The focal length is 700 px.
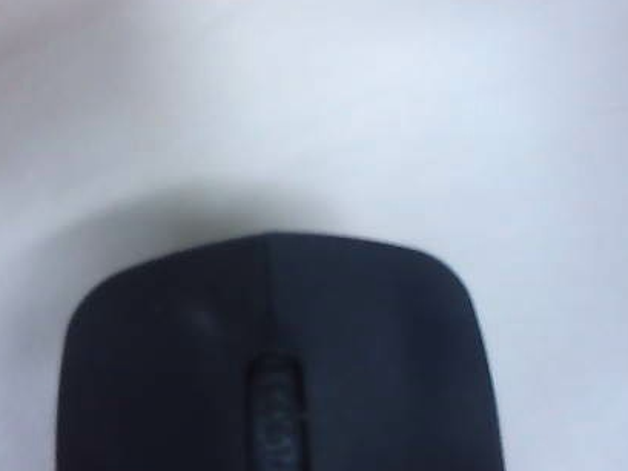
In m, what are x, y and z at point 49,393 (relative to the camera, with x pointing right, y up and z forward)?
(-0.050, -0.030, 0.138)

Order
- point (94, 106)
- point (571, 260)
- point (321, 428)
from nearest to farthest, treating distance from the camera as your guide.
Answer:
point (321, 428)
point (94, 106)
point (571, 260)

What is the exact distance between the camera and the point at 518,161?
0.470 ft

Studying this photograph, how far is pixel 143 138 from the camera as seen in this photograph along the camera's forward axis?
13.1cm

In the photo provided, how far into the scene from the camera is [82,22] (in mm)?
125

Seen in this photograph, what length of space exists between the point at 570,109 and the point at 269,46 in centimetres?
6.3

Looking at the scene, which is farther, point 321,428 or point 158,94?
point 158,94

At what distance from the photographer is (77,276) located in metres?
0.13

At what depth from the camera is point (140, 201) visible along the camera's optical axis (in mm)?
133

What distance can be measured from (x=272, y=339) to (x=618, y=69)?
0.341 feet

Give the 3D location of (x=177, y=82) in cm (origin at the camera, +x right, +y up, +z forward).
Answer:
(-2.5, 2.8, 13.0)

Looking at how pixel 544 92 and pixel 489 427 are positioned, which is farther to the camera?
pixel 544 92

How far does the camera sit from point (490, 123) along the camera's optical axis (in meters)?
0.14

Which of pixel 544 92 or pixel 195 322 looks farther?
pixel 544 92

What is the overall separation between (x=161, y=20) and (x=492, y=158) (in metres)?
0.07

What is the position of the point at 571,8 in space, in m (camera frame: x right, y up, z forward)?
(0.052, 0.046, 0.138)

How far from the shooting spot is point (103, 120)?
129 millimetres

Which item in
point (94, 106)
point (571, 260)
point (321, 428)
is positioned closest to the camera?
point (321, 428)

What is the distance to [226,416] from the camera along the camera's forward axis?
3.10 inches

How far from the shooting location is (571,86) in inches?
5.58

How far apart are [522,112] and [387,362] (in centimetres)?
7.8

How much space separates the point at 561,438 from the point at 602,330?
2.7 centimetres
